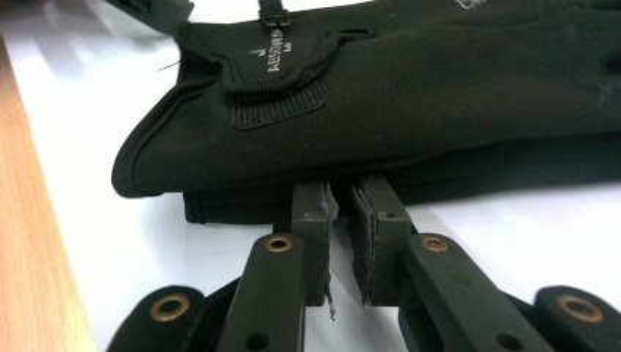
Out of the black gloves located at 410,96 and the spot at pixel 18,222, which one is the farther away?
a) the black gloves located at 410,96 b) the spot at pixel 18,222
Answer: b
From this vantage point, how far off is the spot at pixel 397,232?
a) 7.1 inches b) 1.8 inches c) 2.9 inches d) 4.5 inches
Answer: c
Going by depth from the camera, is the spot at pixel 138,201 the nearer one relative to the spot at pixel 210,211?
a) No b) Yes
Answer: a
